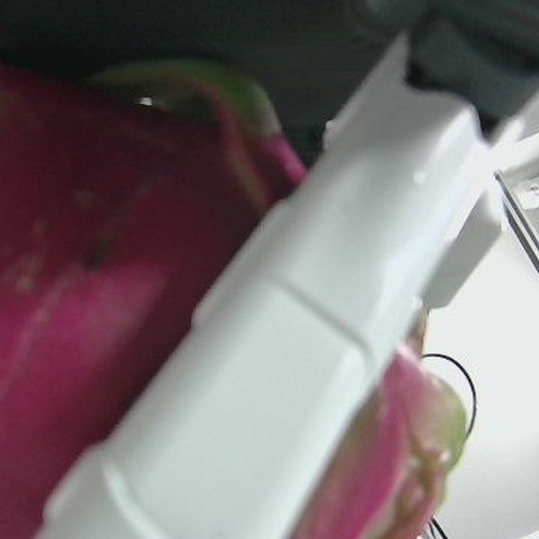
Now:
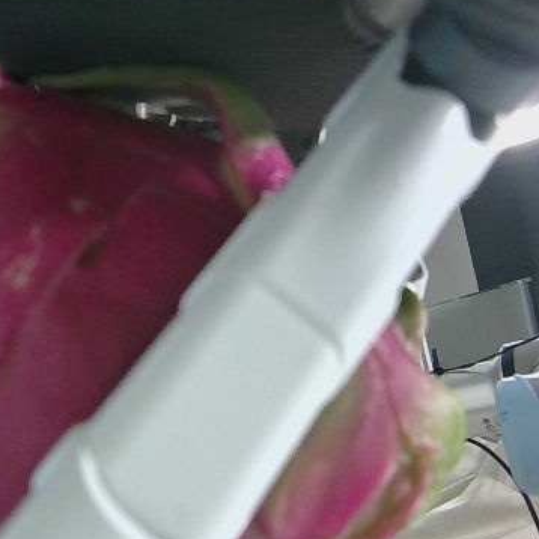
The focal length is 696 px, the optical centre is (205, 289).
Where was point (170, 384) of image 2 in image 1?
moved
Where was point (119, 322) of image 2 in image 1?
moved
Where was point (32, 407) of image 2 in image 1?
moved
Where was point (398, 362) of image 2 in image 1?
moved
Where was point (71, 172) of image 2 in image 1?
moved
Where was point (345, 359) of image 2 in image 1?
moved
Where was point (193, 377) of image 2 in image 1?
moved
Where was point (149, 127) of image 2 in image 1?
moved
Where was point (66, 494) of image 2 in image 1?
moved
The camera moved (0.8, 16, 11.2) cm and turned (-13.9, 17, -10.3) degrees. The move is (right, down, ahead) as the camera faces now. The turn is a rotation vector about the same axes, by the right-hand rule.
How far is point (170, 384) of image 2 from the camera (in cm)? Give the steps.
In image 1: it moved, so can't triangulate
Depth by eye: about 6.8 cm
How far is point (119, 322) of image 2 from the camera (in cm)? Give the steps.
In image 1: it moved, so can't triangulate
Depth by eye: about 8.1 cm
